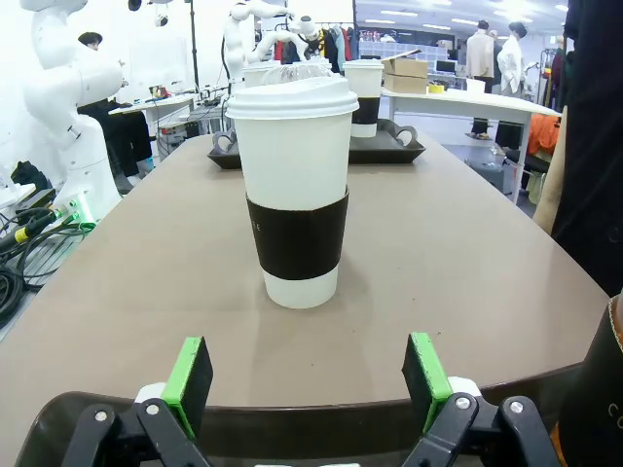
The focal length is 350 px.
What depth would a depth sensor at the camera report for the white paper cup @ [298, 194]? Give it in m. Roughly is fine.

about 0.22 m

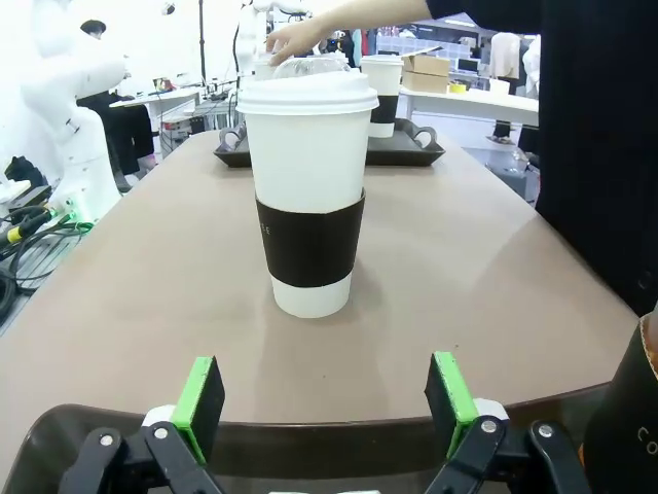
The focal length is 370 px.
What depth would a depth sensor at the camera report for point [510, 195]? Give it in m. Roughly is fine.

about 0.51 m

